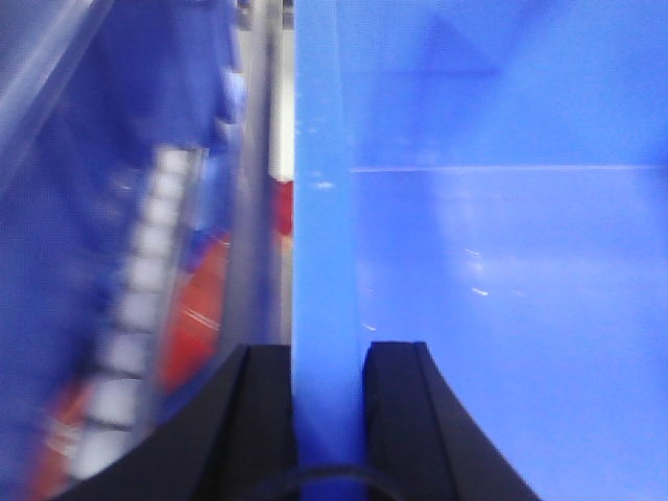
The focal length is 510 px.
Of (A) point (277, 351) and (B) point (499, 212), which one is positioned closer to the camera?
(A) point (277, 351)

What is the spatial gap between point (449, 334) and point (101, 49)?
0.283 metres

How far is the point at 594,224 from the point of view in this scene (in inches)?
12.54

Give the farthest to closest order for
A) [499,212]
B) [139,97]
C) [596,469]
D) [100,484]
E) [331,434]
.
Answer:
[139,97], [499,212], [596,469], [331,434], [100,484]

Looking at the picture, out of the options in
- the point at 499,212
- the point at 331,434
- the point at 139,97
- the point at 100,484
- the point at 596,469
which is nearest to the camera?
the point at 100,484

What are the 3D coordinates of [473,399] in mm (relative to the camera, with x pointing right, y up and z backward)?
(75, -85, -257)

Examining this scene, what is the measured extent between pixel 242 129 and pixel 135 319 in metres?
0.203

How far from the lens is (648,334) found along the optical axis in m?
0.305

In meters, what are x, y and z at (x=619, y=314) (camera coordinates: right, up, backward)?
(0.168, -0.049, -0.293)

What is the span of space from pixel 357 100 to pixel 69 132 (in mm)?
180

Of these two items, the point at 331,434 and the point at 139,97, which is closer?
the point at 331,434

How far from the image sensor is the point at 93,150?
1.208 feet

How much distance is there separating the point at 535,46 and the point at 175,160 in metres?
0.347

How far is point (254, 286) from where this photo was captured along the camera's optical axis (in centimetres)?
37.9

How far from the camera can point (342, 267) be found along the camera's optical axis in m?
0.120

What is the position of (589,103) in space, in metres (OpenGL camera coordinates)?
(0.145, 0.067, -0.282)

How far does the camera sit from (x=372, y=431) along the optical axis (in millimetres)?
88

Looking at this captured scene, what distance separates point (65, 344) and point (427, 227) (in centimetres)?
24.6

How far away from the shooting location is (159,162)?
0.494m

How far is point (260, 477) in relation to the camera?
3.02 inches

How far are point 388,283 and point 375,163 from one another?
0.314 ft

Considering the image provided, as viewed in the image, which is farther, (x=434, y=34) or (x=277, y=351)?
(x=434, y=34)

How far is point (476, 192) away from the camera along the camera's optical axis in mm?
327
